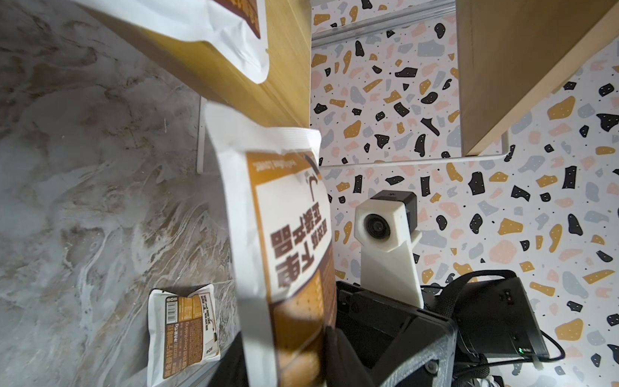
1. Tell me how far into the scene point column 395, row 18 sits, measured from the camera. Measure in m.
0.738 m
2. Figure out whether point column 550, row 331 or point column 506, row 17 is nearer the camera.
point column 506, row 17
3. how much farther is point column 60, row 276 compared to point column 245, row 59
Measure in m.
0.073 m
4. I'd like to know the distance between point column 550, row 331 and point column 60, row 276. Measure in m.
0.923 m
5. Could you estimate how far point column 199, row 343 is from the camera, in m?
0.299 m
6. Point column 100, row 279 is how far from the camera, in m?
0.220 m
